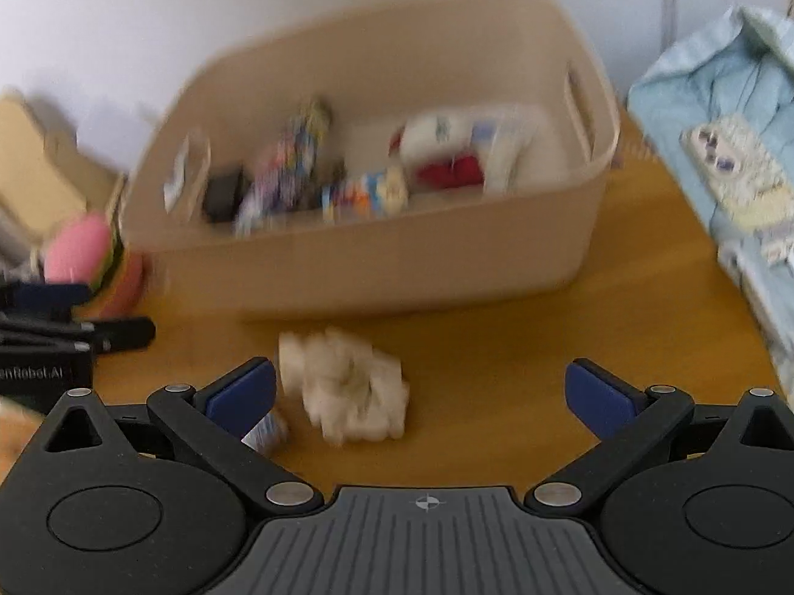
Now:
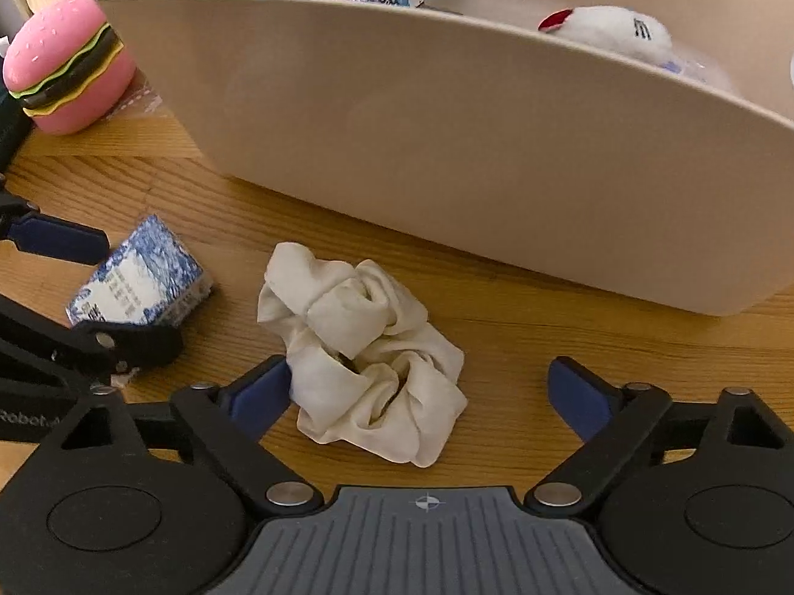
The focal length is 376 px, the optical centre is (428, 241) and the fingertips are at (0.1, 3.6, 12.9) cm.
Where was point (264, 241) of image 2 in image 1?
[275, 349]
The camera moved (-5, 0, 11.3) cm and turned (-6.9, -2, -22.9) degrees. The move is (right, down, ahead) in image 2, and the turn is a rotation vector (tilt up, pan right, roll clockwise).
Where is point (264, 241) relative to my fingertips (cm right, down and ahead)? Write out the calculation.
Same point in image 1: (275, 349)
Lens distortion: too large to triangulate
Depth by eye ≈ 16.2 cm
Right of the camera ≈ -7.6 cm
Down from the camera ≈ 0.0 cm
From the fingertips = (right, down, depth) - fingertips = (-7.6, 0.0, 16.2) - (0.1, 3.6, 12.9) = (-7.7, -3.6, 3.3) cm
Would closing now pinch that exact spot? no
